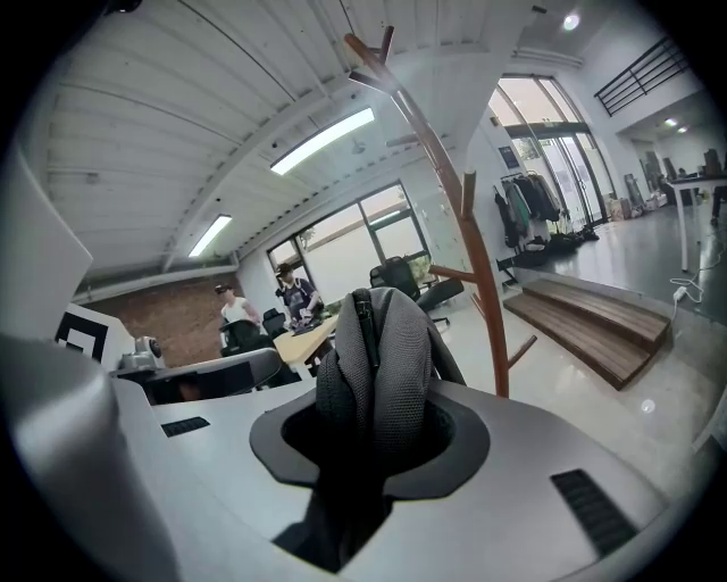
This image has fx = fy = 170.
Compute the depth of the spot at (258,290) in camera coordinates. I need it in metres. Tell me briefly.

The distance between the lens and the spot at (258,290) is 3.880 metres.

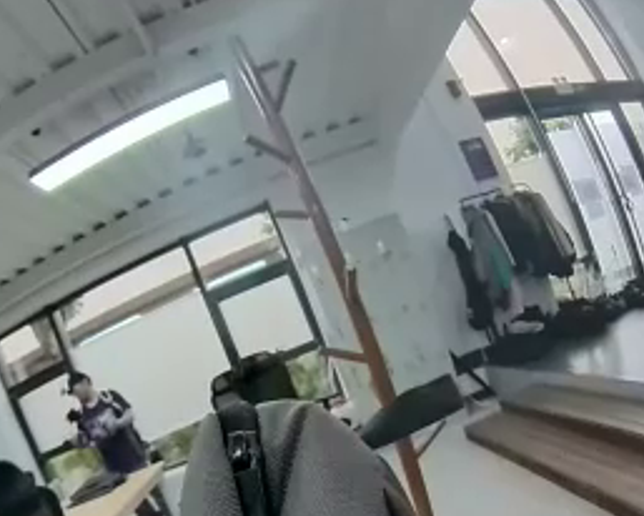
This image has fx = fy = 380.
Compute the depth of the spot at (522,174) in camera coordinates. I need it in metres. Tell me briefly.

The distance between the lens and the spot at (522,174) is 4.287 metres.

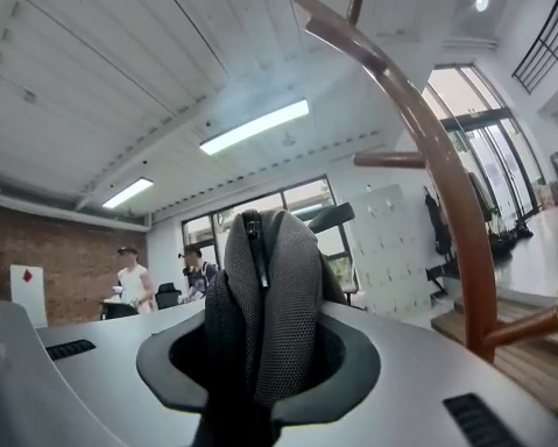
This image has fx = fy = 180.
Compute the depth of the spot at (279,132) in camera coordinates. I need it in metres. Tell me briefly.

The distance between the lens and the spot at (279,132) is 2.231 metres.

